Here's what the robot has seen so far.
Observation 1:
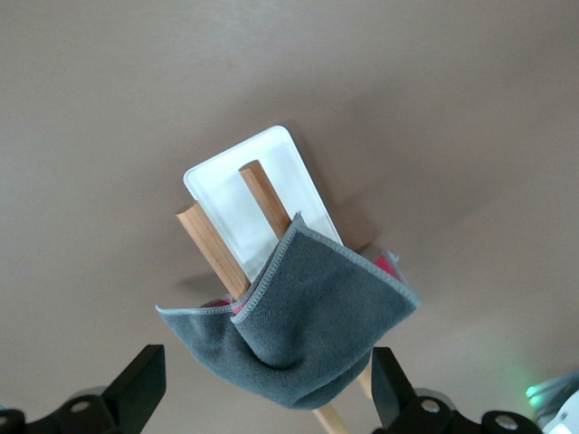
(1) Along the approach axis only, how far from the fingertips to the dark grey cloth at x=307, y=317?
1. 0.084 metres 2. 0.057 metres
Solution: 1
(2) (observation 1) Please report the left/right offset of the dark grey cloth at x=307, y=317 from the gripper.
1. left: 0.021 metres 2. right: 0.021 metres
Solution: 2
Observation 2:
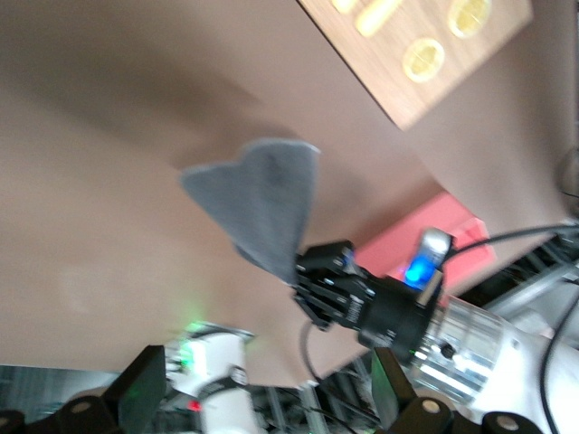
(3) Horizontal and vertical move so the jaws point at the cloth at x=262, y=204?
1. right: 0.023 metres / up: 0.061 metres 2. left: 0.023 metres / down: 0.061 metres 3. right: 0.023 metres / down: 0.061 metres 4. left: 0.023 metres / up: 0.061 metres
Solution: 4
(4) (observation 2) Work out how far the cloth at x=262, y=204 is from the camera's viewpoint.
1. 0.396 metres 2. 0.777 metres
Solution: 1
